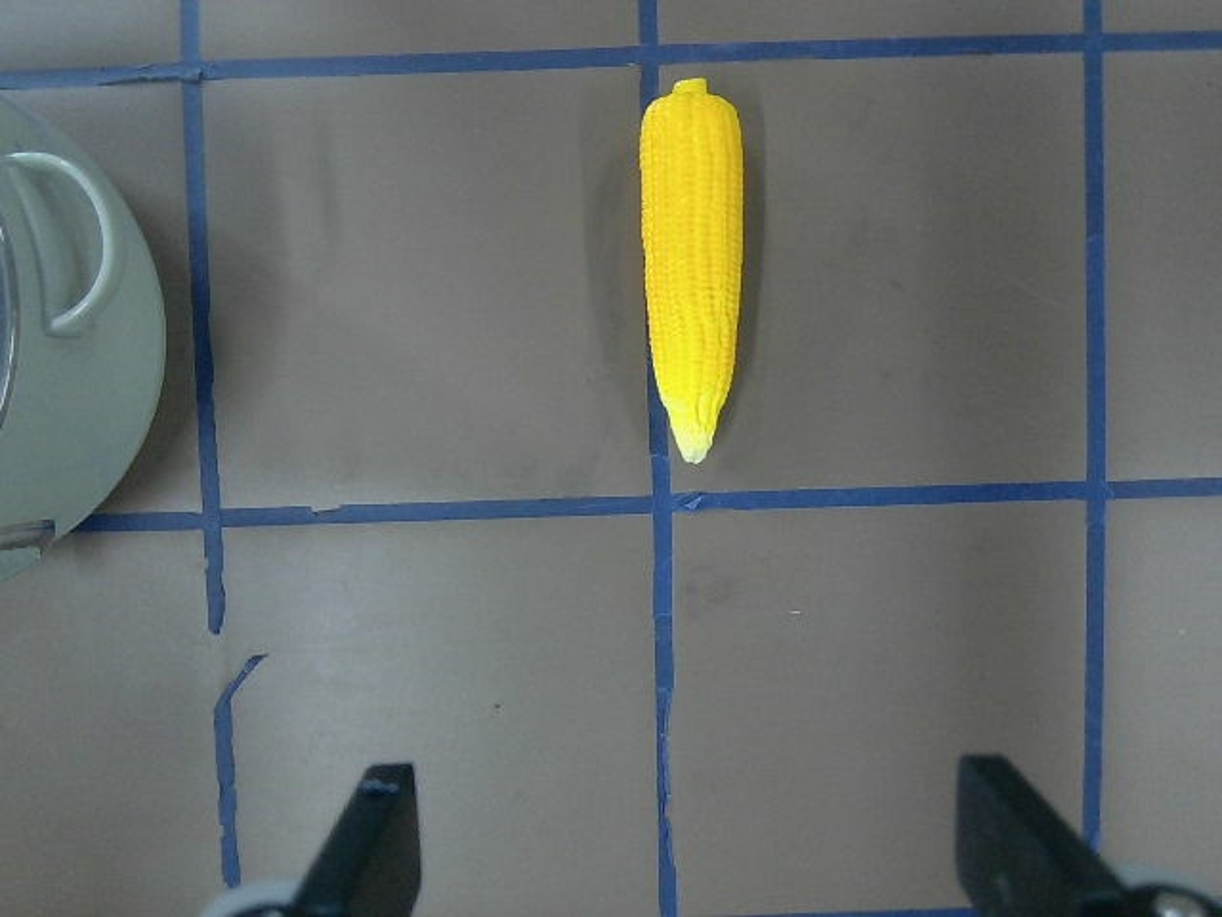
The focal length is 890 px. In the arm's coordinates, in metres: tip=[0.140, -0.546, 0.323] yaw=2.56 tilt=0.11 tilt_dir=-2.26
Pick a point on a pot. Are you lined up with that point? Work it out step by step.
Pot: at (86, 392)
Spot straight below the gripper: (637, 569)
Gap right in the image ≈ -0.239 m
Gap up in the image ≈ 0.094 m
Image right, in the arm's axes = (cos(yaw), sin(yaw)) = (cos(2.56), sin(2.56)) = (-0.836, 0.549)
Image up, in the arm's axes = (-sin(yaw), cos(yaw)) = (-0.549, -0.836)
Move = gap right × image right + gap up × image up = -0.239 × (-0.836, 0.549) + 0.094 × (-0.549, -0.836) = (0.148, -0.210) m
Goal = tip + move = (0.140, -0.546) + (0.148, -0.210) = (0.288, -0.756) m
Distance to move = √(0.148² + (-0.210)²) = 0.257 m
Lined up (within 0.02 m)? 0.257 ≥ 0.02, so no
